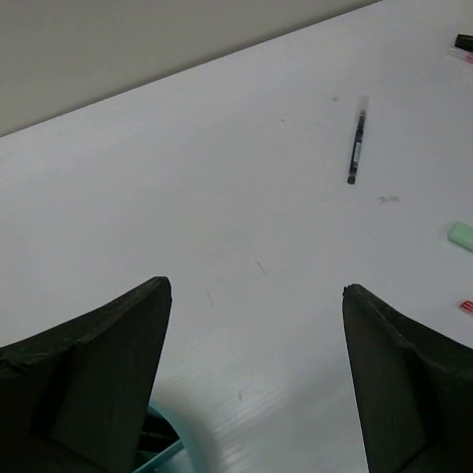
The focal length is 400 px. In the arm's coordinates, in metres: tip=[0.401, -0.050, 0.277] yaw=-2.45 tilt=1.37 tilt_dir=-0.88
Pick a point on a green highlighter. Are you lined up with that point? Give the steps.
Green highlighter: pixel (462, 234)
Going straight down, the gripper lands at: (265, 389)
Error right in the picture ≈ 0.216 m
Error up in the picture ≈ 0.160 m
Picture right, in the arm's axes = (cos(yaw), sin(yaw)) = (cos(-2.45), sin(-2.45)) = (-0.770, -0.638)
Picture up, in the arm's axes = (-sin(yaw), cos(yaw)) = (0.638, -0.770)
Move = error right * picture right + error up * picture up = 0.216 * (-0.770, -0.638) + 0.160 * (0.638, -0.770) = (-0.064, -0.261) m
Goal = tip + move = (0.401, -0.050) + (-0.064, -0.261) = (0.337, -0.311) m
Distance to move = sqrt((-0.064)^2 + (-0.261)^2) = 0.269 m
Lined up (within 0.02 m)? 0.269 >= 0.02, so no
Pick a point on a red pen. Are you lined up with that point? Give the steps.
Red pen: pixel (468, 307)
Going straight down, the gripper lands at: (265, 389)
Error right in the picture ≈ 0.210 m
Error up in the picture ≈ 0.080 m
Picture right, in the arm's axes = (cos(yaw), sin(yaw)) = (cos(-2.45), sin(-2.45)) = (-0.770, -0.638)
Picture up, in the arm's axes = (-sin(yaw), cos(yaw)) = (0.638, -0.770)
Move = error right * picture right + error up * picture up = 0.210 * (-0.770, -0.638) + 0.080 * (0.638, -0.770) = (-0.111, -0.196) m
Goal = tip + move = (0.401, -0.050) + (-0.111, -0.196) = (0.290, -0.246) m
Distance to move = sqrt((-0.111)^2 + (-0.196)^2) = 0.225 m
Lined up (within 0.02 m)? 0.225 >= 0.02, so no
